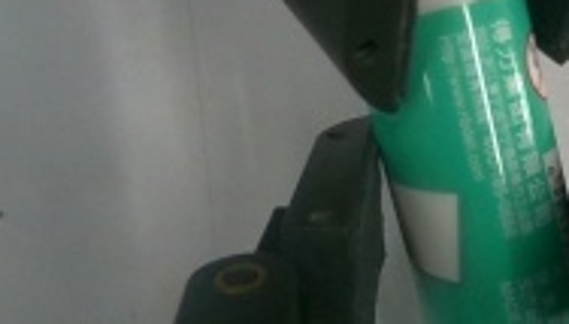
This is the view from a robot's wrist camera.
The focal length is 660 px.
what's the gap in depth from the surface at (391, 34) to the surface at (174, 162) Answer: 2.3 in behind.
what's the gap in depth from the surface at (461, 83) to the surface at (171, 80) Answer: 2.3 in behind.
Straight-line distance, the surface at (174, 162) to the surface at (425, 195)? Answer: 2.5 in or so.
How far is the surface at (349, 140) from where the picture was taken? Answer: About 3.3 in from the camera.
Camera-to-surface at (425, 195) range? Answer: That's 3.0 in.
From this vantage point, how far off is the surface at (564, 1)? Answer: Roughly 3.2 in from the viewpoint.
